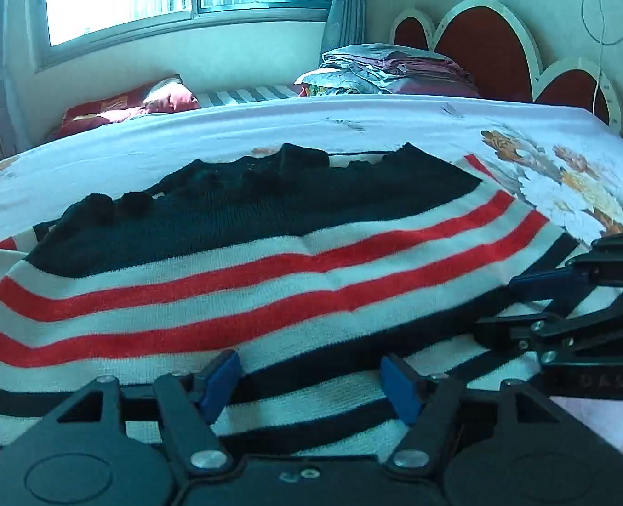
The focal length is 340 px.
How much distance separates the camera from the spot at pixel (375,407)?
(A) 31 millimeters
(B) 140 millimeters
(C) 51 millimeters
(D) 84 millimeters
(B)
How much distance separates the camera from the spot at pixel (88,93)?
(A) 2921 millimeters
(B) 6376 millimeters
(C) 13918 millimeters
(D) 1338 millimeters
(D)
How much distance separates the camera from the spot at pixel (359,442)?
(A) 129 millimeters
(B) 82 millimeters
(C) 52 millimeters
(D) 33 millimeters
(A)
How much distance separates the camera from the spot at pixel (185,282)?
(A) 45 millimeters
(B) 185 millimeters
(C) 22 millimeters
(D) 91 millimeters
(B)
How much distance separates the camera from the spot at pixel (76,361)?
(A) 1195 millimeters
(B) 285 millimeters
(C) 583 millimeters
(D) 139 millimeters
(D)
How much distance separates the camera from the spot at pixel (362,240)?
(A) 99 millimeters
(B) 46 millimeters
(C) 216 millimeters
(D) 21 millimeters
(C)
